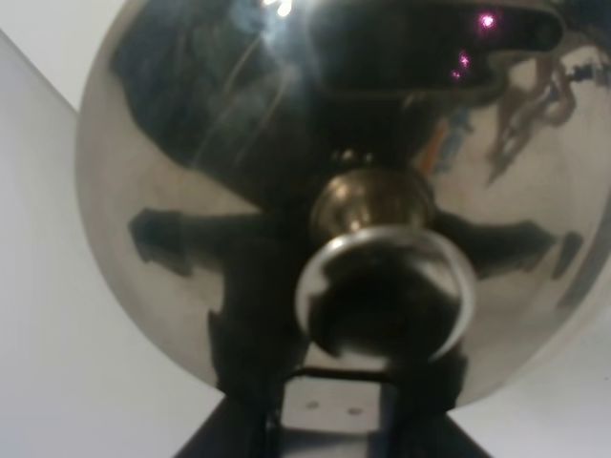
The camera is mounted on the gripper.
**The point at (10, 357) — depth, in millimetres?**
303mm.

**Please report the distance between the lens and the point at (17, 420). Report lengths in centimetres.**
29.0cm.

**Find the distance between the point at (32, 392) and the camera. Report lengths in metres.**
0.299m.

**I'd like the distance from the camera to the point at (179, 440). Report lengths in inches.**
12.3in.

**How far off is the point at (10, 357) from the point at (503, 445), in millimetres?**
249mm.

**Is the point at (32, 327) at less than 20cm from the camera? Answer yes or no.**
No.

